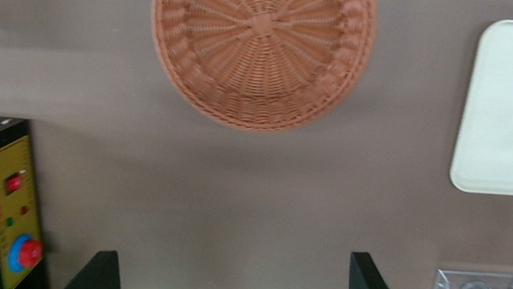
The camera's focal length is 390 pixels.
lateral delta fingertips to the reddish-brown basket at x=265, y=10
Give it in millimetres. 13 millimetres to the right.
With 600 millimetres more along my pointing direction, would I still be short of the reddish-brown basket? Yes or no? no
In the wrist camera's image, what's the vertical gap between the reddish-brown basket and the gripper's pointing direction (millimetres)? The reddish-brown basket is 155 millimetres up.
